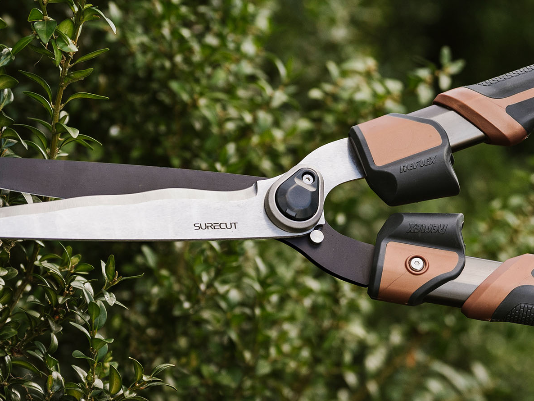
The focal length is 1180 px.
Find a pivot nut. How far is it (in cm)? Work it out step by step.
Position in the image: (296, 200)
Edges: (279, 225), (315, 170)
Span in pixels = sqrt((315 - 279)**2 + (225 - 170)**2) = 66 px
Actual span ~ 4.2 cm
Depth = focal length * actual span / span in pixels = 1180 * 4.2 / 66 = 75.1 cm
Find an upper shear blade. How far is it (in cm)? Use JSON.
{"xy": [150, 212], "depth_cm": 71.0}
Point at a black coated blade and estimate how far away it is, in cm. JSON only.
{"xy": [139, 181], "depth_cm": 72.4}
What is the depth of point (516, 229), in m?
0.95
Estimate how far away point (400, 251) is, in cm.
75.4
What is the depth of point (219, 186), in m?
0.75
